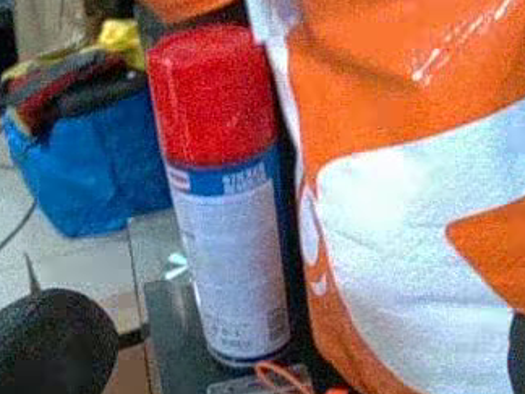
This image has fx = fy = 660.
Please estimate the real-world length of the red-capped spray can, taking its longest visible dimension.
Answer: roughly 187 mm
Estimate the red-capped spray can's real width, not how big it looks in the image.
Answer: roughly 53 mm
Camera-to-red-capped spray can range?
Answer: roughly 286 mm
